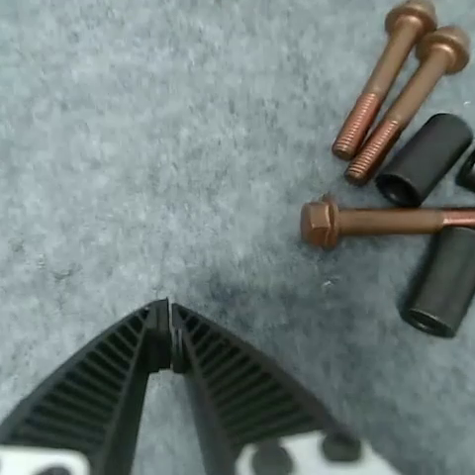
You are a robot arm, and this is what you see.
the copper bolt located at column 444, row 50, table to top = 0.017 m.
